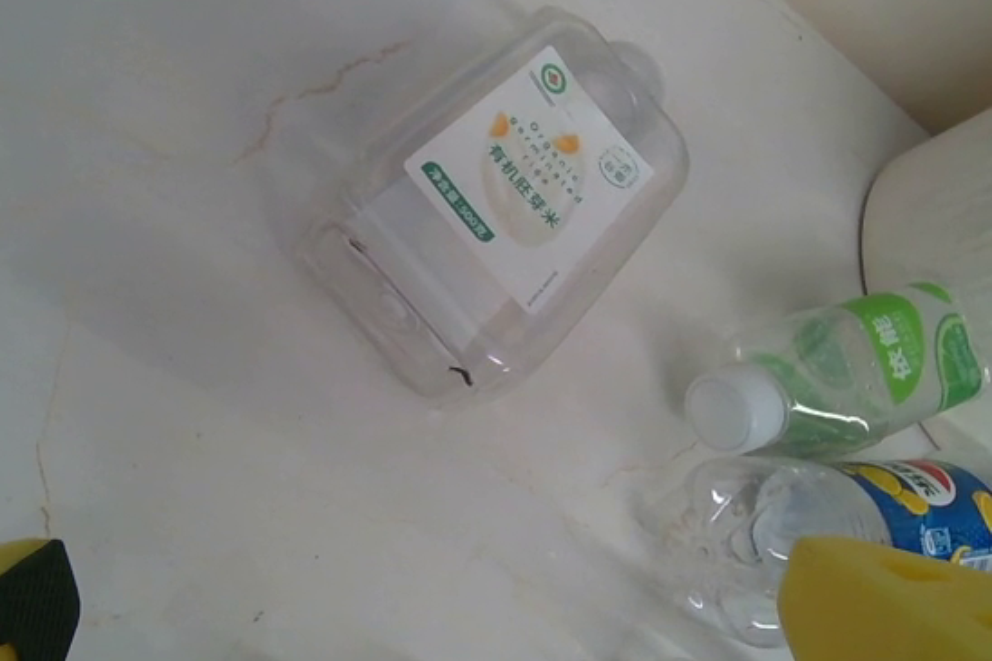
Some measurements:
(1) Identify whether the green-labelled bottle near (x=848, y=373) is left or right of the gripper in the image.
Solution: Right, I think.
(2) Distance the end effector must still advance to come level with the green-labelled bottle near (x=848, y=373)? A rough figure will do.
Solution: Close to 6 inches.
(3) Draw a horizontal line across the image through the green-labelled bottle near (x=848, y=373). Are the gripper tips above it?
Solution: No.
